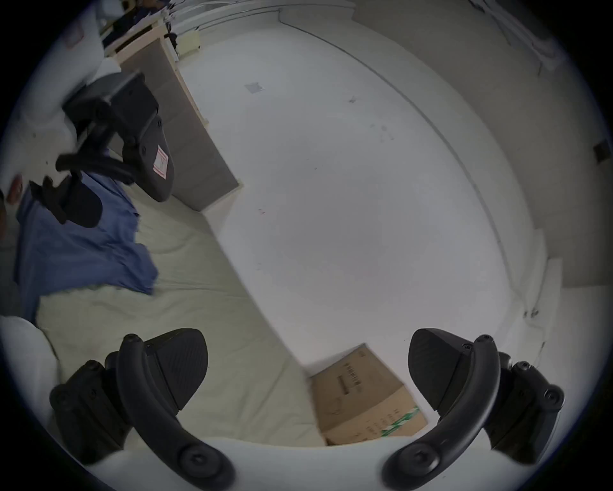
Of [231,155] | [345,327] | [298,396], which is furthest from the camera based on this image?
[231,155]

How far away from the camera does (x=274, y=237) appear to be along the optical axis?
4.210 ft

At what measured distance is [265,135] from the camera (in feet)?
4.593

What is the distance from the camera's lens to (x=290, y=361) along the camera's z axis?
1009 mm

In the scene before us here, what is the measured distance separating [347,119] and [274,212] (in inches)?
47.10

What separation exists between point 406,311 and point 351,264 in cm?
61.3

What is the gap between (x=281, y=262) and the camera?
1262 mm

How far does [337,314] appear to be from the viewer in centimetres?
122.7

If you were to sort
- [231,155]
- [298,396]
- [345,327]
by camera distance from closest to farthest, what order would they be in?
[298,396]
[345,327]
[231,155]

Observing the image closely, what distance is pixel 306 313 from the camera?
4.004 feet

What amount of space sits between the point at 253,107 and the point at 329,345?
2.246m

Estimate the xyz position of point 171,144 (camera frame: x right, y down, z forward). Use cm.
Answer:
(-56.3, -42.6, 54.3)

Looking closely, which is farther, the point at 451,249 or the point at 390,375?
the point at 451,249

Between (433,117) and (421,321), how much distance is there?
2.376 m

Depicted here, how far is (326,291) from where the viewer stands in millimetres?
1247

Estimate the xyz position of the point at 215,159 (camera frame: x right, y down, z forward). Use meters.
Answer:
(-0.484, -0.459, 0.822)

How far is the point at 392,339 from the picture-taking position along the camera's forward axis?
1208 millimetres

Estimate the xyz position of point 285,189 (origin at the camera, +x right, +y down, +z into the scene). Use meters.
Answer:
(-0.158, -0.427, 1.337)

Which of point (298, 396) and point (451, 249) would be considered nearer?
point (298, 396)

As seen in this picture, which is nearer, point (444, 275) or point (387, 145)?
point (444, 275)

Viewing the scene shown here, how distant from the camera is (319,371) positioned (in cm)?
116.2

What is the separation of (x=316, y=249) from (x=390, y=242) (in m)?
0.582

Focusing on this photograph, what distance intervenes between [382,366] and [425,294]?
0.731 metres
